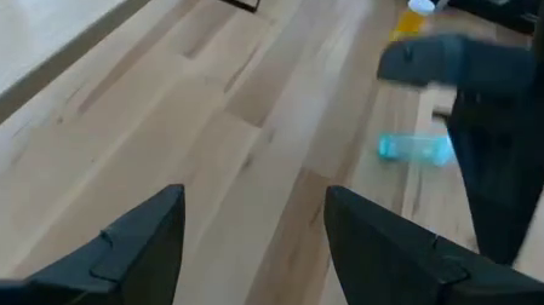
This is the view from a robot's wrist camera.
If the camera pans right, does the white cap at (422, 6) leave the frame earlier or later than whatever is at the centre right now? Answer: Later.
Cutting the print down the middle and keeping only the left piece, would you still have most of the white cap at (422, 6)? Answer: No.
